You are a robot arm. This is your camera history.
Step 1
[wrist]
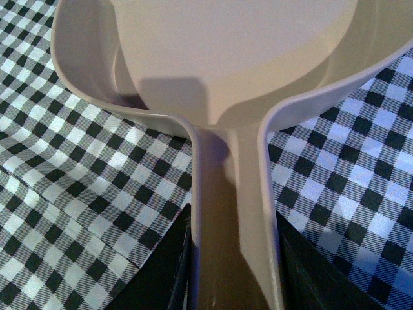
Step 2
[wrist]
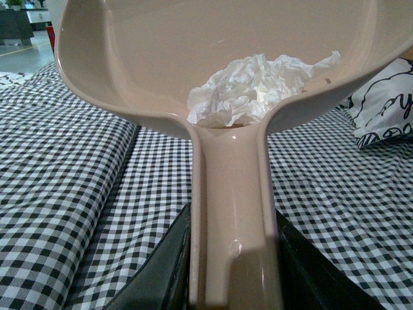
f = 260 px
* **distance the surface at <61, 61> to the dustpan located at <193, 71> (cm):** 8.6
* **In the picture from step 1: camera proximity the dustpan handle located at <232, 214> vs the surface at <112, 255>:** dustpan handle located at <232, 214>
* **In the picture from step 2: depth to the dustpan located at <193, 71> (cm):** 18.8
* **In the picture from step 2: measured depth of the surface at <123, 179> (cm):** 57.7
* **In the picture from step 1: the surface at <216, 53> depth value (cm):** 17.9
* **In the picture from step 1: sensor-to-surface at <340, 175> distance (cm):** 14.6
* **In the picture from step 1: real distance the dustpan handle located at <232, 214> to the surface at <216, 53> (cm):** 12.4
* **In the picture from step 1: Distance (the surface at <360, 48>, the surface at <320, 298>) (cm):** 14.6
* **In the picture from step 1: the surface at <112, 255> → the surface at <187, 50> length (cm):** 14.5
